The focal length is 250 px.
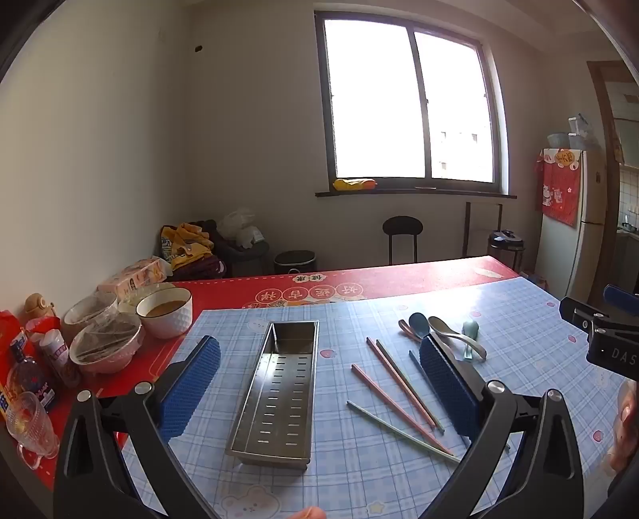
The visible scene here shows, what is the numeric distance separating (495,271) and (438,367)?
0.79 metres

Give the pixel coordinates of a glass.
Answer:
(30,425)

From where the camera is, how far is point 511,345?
35.0cm

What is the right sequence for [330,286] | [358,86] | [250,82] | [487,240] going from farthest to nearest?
[487,240] → [358,86] → [250,82] → [330,286]

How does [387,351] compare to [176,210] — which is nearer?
[387,351]

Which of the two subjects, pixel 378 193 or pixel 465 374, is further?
pixel 378 193

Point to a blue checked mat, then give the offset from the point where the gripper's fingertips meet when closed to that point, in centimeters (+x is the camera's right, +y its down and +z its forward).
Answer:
[360,471], offset (4.9, 20.3, 7.5)

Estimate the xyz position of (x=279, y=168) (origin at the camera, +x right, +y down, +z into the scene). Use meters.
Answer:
(-0.220, -0.561, 1.333)

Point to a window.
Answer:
(407, 104)

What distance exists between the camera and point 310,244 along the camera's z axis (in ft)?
4.83

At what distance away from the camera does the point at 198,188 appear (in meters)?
1.33

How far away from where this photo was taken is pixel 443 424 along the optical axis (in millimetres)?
246

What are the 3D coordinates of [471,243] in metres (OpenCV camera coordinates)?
(1.110, -0.160, 1.523)

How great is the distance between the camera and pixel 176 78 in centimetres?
95.7

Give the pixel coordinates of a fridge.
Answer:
(579, 224)

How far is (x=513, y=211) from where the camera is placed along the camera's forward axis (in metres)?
1.44

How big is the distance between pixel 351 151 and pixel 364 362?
1.39m

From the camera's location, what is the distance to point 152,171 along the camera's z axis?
910 millimetres

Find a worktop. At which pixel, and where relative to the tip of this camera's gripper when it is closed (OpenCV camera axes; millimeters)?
(439, 276), offset (370, -3, 549)

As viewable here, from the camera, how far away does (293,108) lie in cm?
122.6

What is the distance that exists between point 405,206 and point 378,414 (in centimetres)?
135.9

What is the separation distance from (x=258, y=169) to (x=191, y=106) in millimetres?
649
